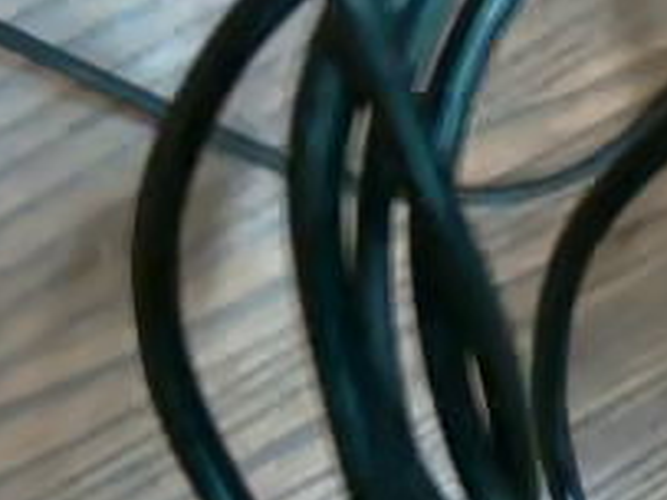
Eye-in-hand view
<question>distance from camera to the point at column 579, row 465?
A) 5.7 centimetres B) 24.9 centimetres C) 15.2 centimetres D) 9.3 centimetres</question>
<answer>B</answer>
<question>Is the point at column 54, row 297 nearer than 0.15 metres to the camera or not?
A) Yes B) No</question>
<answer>B</answer>
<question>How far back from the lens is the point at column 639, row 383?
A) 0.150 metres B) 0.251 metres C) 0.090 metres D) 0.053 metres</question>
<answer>B</answer>
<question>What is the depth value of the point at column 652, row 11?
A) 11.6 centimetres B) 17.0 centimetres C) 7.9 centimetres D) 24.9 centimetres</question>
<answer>D</answer>
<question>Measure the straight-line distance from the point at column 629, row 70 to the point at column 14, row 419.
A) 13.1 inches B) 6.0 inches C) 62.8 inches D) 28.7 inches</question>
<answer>B</answer>
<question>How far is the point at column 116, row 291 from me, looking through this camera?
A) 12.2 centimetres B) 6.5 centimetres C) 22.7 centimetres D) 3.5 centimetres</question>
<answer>C</answer>
